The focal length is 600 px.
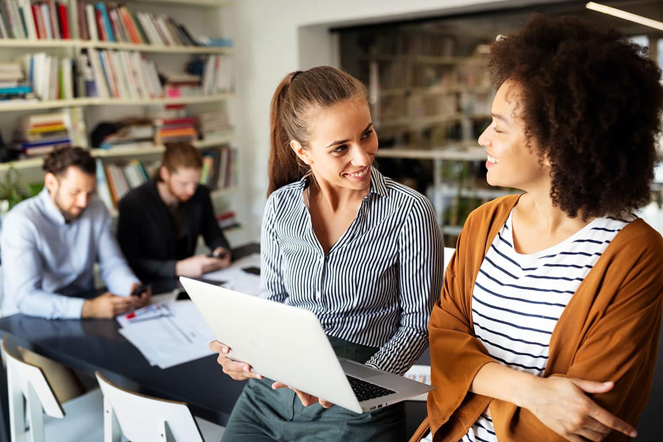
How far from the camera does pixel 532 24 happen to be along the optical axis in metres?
1.14

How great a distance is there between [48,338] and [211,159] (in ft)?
8.40

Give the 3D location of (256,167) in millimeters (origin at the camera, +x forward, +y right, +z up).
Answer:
(4902, -618, 437)

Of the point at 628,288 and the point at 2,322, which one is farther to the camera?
the point at 2,322

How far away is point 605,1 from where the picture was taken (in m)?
3.43

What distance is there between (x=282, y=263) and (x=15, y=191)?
8.07ft

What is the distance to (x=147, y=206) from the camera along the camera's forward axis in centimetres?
308

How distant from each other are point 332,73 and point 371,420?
0.82m

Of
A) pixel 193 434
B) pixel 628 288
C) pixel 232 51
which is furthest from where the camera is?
pixel 232 51

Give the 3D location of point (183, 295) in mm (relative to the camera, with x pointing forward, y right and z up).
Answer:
(2420, -600, -301)

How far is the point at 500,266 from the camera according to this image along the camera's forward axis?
120 cm

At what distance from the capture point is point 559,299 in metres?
1.09

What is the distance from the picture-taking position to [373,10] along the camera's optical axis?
156 inches

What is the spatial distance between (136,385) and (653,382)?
142cm

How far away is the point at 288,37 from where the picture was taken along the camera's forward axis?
4.42 meters

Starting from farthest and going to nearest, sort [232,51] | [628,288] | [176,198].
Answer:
[232,51]
[176,198]
[628,288]

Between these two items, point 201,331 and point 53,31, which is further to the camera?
point 53,31

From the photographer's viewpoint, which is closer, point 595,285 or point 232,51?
point 595,285

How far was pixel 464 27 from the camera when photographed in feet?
13.5

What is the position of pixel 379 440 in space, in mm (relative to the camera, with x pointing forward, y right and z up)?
(1347, 109, -493)

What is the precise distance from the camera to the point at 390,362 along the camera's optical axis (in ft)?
4.44

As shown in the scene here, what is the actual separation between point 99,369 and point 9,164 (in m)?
2.09

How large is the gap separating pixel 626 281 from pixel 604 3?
2.97m
